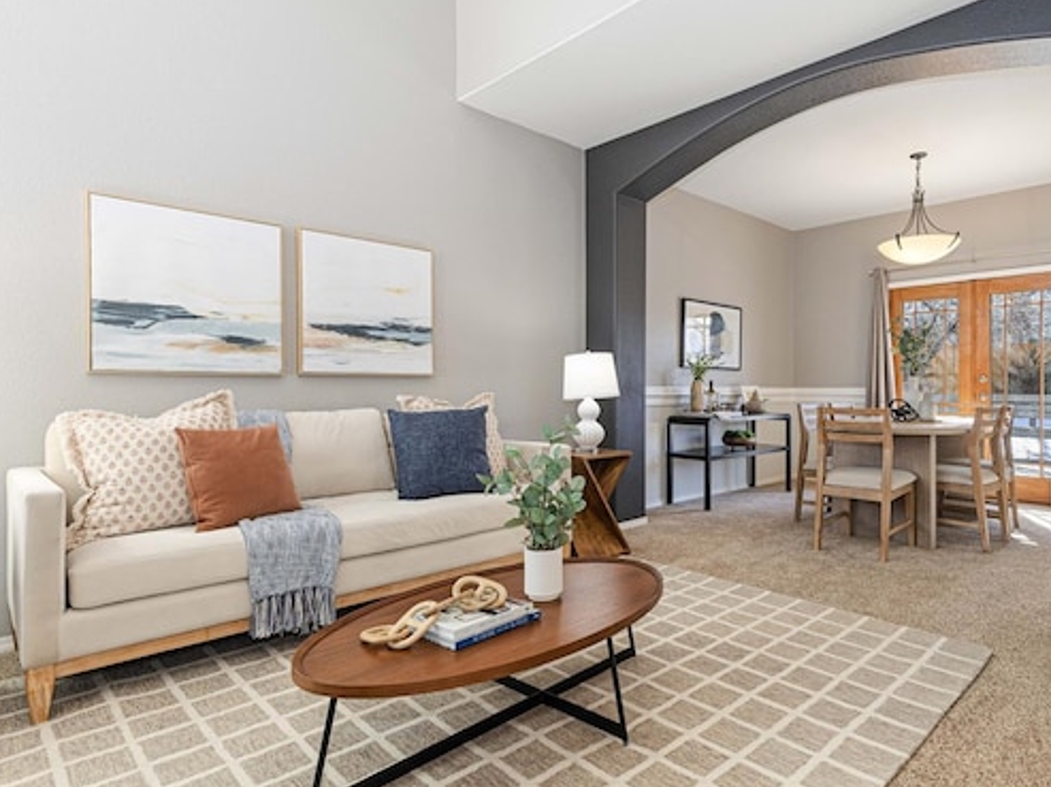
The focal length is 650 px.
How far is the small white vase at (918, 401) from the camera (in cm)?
429.7
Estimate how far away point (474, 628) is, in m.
1.637
